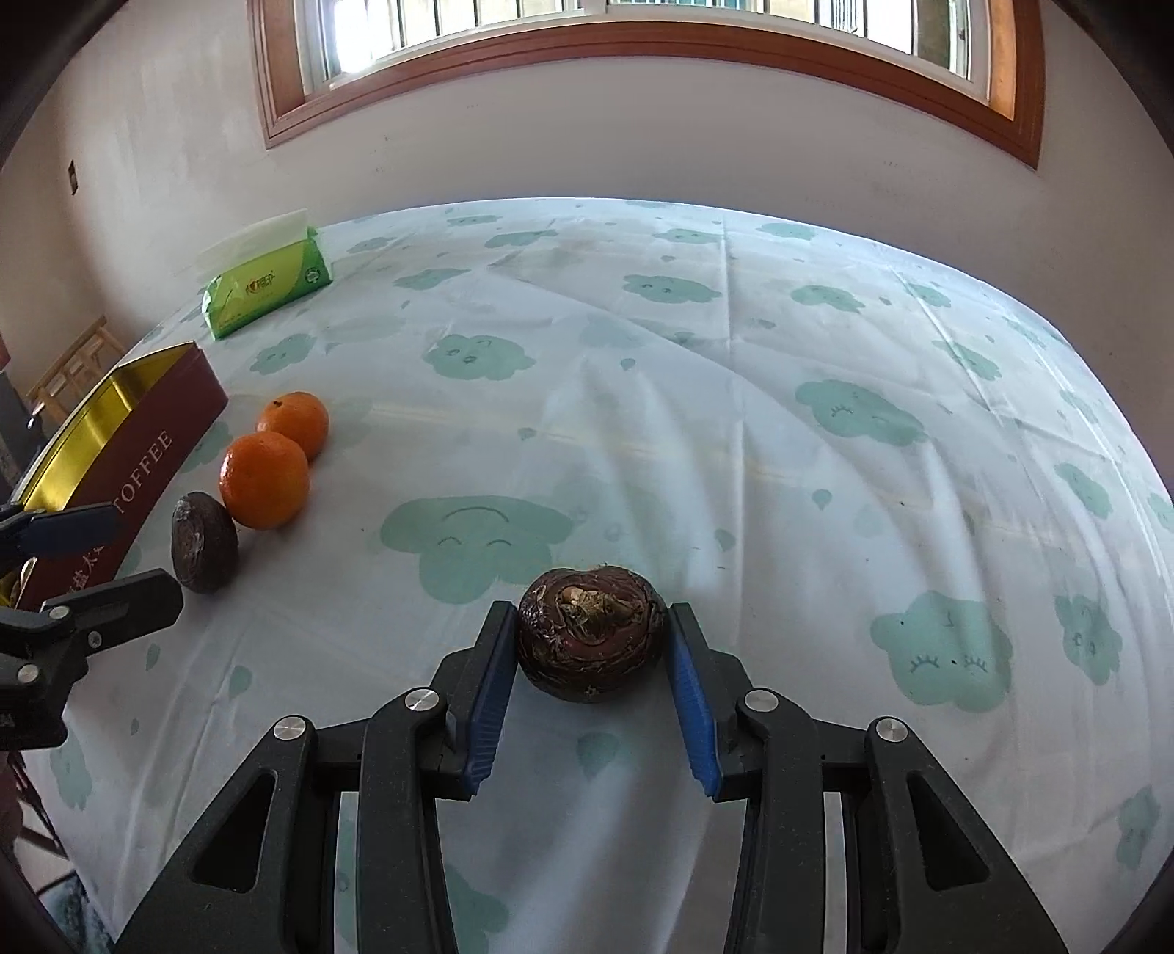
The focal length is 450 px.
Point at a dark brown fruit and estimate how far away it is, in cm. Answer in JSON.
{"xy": [593, 627], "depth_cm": 10.2}
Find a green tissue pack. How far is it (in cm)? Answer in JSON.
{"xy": [279, 269], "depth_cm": 30.3}
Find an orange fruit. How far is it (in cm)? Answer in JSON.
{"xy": [266, 468], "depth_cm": 14.0}
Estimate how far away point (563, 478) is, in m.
0.168
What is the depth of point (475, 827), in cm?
9.2
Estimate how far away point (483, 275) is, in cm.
30.4
